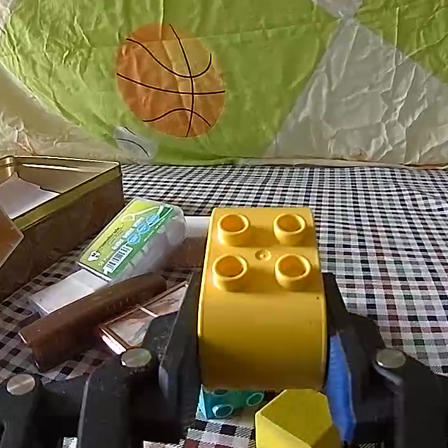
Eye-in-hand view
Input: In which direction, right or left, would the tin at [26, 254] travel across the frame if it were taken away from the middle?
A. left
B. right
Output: A.
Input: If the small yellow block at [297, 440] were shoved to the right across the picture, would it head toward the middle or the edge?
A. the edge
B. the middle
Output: A.
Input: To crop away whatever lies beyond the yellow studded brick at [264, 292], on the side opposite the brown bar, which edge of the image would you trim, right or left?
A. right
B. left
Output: A.
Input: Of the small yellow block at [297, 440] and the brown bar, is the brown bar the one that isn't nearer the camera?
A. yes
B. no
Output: A.
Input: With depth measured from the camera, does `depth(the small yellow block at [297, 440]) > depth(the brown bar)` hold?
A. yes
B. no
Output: B.
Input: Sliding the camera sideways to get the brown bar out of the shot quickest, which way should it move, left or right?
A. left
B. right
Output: B.
